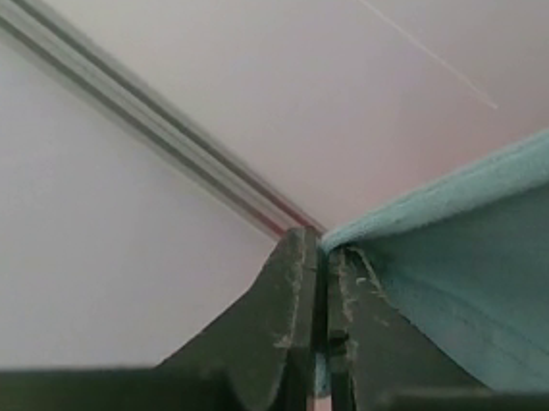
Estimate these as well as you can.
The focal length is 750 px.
If I'm looking through this camera, how far away is the spot at x=106, y=116? No need to be exact.
61 centimeters
Next: the spot at x=366, y=122 or the spot at x=89, y=184, which is closer to the camera?
The spot at x=89, y=184
Which sits in front relative to the camera, the spot at x=455, y=137 or the spot at x=155, y=300?
The spot at x=155, y=300
What distance is the spot at x=116, y=120 from the camera at? No need to be exact.
62 centimeters
From this vantage point, how far off is the spot at x=241, y=83? No need to be exact.
63 centimeters
